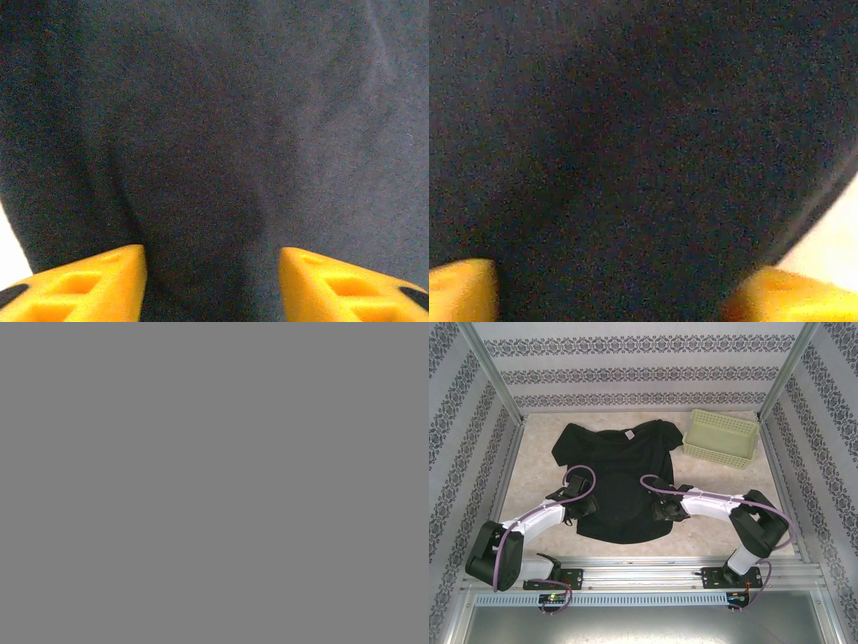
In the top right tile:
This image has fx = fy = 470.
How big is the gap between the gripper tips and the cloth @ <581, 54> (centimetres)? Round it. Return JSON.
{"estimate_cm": 5}
